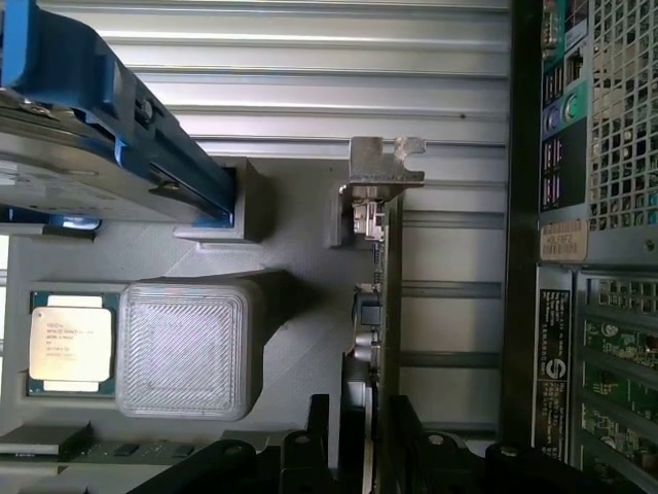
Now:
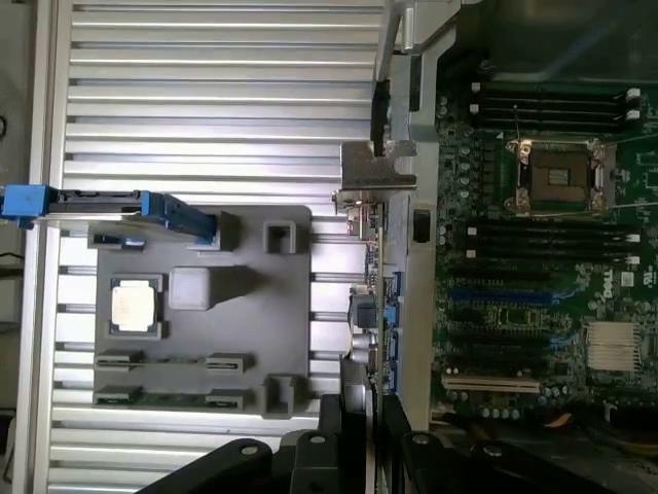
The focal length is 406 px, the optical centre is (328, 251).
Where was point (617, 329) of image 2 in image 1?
out of view
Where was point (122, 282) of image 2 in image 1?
[52, 298]
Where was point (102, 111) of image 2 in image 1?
out of view
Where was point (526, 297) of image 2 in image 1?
out of view
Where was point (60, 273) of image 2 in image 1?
out of view
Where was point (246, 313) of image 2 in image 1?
[285, 358]
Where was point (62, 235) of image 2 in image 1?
out of view
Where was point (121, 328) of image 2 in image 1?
[48, 387]
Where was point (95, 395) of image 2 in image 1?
out of view
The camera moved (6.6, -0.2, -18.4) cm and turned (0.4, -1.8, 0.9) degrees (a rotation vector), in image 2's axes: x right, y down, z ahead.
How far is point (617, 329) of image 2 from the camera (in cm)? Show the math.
In image 1: out of view, so can't triangulate
Estimated depth ≈ 36.9 cm
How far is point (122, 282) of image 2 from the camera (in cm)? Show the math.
In image 1: (52, 298)
Lens distortion: small
Without the rotation = (52, 298) rotated by (-0.4, 1.8, -0.9) degrees = (71, 304)
Shift in x = 71 - 122 = -51 px
Pixels from centre = 71 - 328 = -257 px
Depth = (focal length * move right - pixels from centre * move ahead) / shift = (406 * 6.6 - (-257) * (-18.4)) / (-51) = (2679.6 - 4728.8) / (-51) = -2049.2 / (-51) = 40.2 cm
